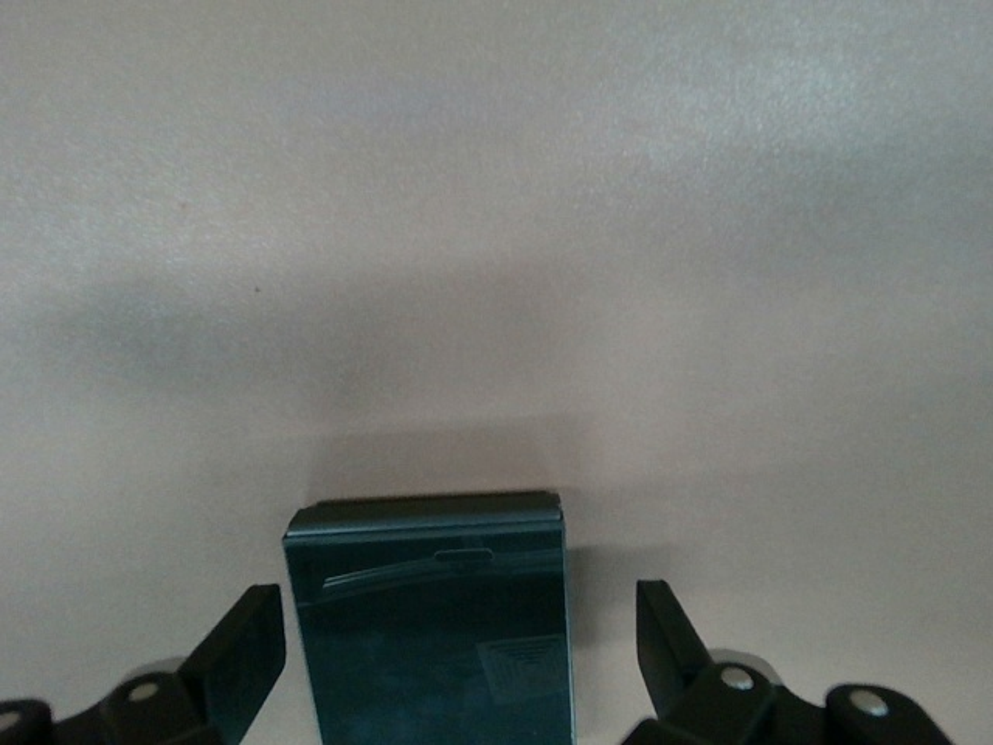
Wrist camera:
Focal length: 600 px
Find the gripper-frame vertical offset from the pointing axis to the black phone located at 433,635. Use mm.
Down: 7mm.
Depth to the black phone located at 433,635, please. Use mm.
155mm.
